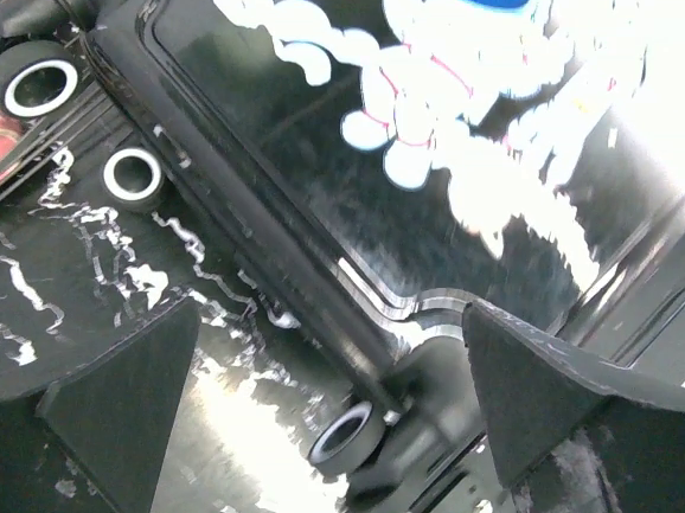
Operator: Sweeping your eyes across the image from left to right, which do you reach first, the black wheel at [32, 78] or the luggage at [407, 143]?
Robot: the black wheel
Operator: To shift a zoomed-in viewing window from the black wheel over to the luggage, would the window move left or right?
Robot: right
